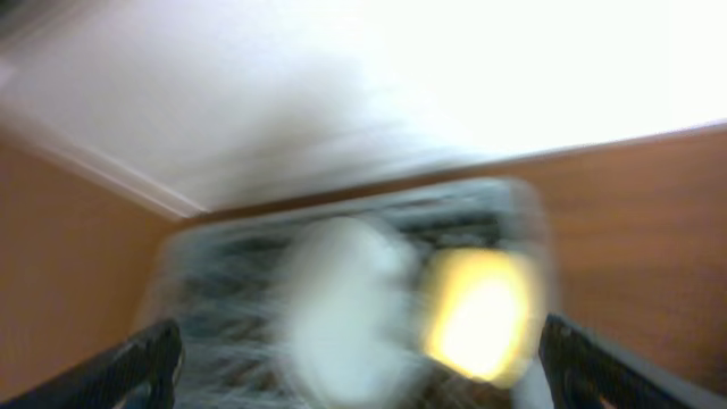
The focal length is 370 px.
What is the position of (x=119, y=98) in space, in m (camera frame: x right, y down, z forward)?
(-0.287, -0.126, 0.429)

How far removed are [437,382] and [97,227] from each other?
560mm

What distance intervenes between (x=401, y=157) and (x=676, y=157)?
29.8 cm

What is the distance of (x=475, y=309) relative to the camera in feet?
0.94

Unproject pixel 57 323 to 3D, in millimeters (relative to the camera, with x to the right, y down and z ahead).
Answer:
(-433, 167, 515)

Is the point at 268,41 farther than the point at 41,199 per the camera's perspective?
No

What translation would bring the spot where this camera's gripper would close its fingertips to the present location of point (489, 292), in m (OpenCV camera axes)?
(0.099, 0.035, 0.195)

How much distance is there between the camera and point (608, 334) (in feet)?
1.13

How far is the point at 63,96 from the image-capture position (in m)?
0.44

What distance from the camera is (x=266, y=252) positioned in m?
0.53

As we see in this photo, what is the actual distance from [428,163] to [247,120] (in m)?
0.24

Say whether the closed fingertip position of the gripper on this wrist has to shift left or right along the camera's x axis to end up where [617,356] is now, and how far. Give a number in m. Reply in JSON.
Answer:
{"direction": "right", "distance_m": 0.049}

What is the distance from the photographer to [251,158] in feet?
1.71

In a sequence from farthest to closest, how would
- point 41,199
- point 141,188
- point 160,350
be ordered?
point 141,188 > point 41,199 > point 160,350

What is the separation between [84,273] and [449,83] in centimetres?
58.8

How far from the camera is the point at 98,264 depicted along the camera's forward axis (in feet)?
1.89

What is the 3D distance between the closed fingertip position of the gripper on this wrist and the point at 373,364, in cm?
30.4

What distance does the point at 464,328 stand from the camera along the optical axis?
28.8 centimetres

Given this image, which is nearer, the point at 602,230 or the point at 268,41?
the point at 268,41

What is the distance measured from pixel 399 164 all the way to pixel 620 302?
290mm

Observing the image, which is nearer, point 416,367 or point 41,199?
point 416,367

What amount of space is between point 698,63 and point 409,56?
0.25 meters

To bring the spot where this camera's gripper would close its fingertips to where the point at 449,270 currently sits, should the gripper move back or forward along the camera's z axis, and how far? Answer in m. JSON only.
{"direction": "forward", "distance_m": 0.216}

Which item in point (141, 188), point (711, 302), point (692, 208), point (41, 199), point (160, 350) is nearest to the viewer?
point (160, 350)

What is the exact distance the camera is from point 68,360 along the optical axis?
0.52m

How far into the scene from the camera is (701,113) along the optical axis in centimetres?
37.4

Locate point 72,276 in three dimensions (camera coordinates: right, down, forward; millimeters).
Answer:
(-431, 106, 539)
